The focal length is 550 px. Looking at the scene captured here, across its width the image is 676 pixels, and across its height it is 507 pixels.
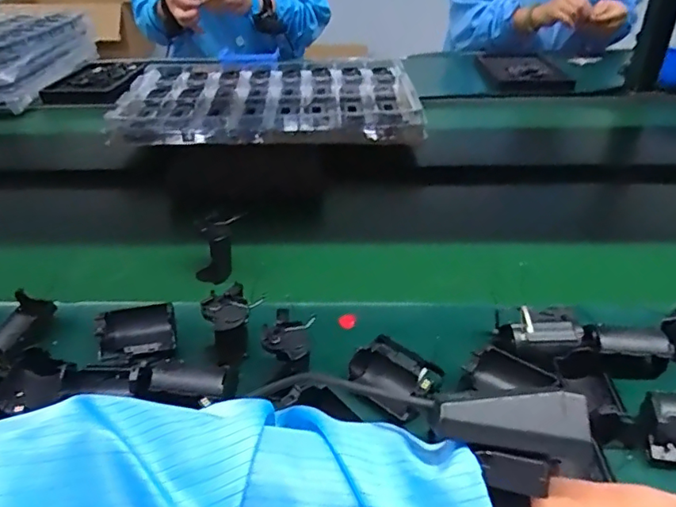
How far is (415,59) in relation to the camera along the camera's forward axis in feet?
4.27

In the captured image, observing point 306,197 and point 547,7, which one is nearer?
point 306,197

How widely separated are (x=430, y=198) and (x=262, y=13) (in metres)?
0.69

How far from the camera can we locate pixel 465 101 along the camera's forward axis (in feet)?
3.44

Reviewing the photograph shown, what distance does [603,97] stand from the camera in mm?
1075

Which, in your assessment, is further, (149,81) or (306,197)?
(149,81)

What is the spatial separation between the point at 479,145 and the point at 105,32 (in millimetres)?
1522

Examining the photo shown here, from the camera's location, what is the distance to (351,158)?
0.82 meters

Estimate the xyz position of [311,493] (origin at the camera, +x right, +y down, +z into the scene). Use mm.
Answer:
(-12, 112, 254)

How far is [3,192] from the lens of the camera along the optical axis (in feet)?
2.69

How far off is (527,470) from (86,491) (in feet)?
0.63

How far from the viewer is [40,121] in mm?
1065

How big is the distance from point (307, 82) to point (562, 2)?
654mm

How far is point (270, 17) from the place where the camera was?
49.45 inches

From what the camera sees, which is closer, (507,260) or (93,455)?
(93,455)

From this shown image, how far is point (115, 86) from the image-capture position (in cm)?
109.7

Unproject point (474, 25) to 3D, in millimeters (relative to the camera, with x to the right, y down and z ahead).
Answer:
(331, -556, 1358)

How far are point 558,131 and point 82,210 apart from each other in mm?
861

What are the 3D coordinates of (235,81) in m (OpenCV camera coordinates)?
(-0.188, -0.315, 0.995)

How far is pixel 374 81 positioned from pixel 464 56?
493 mm

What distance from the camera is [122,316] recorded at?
53.2 centimetres

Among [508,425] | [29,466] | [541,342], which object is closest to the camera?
[29,466]

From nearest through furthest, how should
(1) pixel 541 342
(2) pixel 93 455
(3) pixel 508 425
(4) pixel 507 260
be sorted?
(2) pixel 93 455 → (3) pixel 508 425 → (1) pixel 541 342 → (4) pixel 507 260
